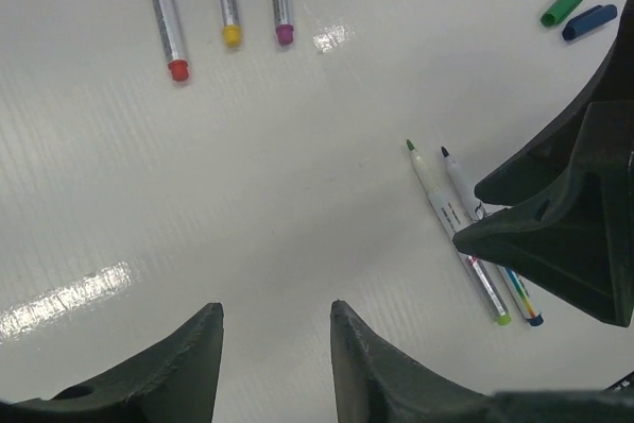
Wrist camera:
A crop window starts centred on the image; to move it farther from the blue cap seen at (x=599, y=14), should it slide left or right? Left
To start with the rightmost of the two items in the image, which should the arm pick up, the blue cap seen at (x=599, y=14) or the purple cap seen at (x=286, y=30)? The blue cap
